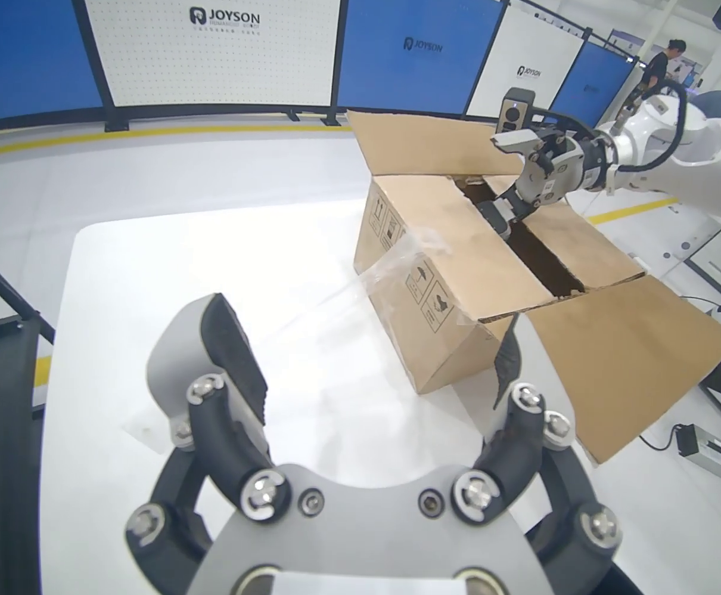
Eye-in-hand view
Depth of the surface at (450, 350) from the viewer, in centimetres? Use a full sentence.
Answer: Along the camera's viewing axis, the surface at (450, 350) is 27.5 cm out.
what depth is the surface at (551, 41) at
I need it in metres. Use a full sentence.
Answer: In this image, the depth of the surface at (551, 41) is roughly 2.569 m.
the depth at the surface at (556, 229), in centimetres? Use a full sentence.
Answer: Relative to the camera, the surface at (556, 229) sits at a depth of 37.2 cm.
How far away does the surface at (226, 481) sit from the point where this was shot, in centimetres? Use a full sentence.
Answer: The surface at (226, 481) has a depth from the camera of 6.3 cm.
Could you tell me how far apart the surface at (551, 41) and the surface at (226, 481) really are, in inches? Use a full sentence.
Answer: The surface at (551, 41) and the surface at (226, 481) sit about 160.9 in from each other.
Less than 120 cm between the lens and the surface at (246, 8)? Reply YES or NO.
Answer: NO.
